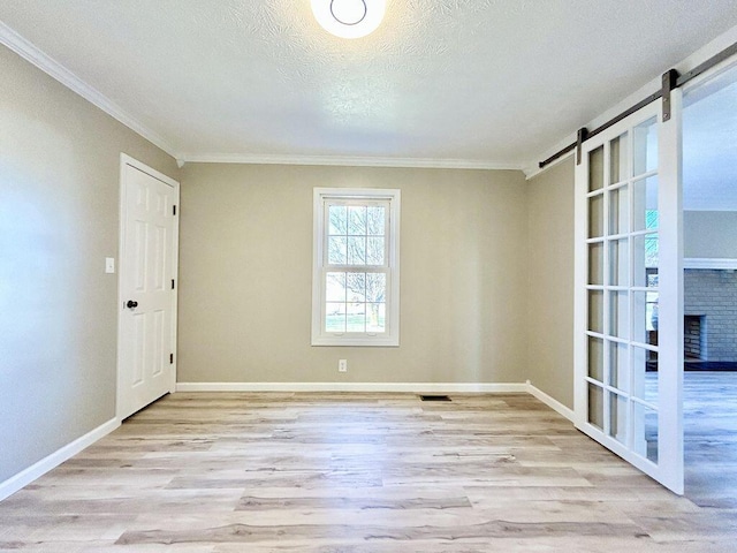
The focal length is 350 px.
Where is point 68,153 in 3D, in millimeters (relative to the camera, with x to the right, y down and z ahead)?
(-1897, -776, 2209)

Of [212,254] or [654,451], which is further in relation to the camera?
[212,254]

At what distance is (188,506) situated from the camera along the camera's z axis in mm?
1788

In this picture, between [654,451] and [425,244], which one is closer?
[654,451]

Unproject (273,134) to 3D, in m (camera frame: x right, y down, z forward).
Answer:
(-0.81, -1.21, 2.97)

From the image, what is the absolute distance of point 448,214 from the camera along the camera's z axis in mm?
3668

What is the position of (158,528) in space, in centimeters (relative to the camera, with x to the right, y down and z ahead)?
(-98, 118, 163)

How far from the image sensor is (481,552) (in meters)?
1.50

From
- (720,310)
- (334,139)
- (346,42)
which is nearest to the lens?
(346,42)

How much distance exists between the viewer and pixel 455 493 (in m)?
1.91

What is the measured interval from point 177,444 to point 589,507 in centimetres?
257

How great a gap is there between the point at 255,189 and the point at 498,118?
92.8 inches

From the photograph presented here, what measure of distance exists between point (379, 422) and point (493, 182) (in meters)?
2.64

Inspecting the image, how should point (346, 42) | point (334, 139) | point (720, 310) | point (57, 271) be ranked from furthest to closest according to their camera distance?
point (720, 310), point (334, 139), point (57, 271), point (346, 42)

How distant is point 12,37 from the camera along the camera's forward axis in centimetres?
178

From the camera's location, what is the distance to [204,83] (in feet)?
7.20

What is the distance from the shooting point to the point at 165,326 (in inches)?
131

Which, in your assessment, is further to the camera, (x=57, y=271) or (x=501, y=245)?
(x=501, y=245)

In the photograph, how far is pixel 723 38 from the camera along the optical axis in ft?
5.57

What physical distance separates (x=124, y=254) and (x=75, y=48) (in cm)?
140

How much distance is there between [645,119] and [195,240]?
12.3 feet

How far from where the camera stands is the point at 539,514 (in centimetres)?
175

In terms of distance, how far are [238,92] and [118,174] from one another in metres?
1.20
